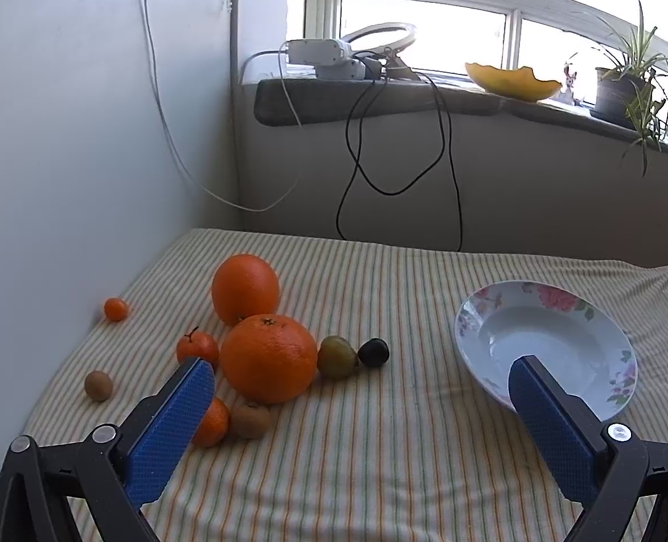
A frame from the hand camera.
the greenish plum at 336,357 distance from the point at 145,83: 379 mm
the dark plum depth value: 277 mm
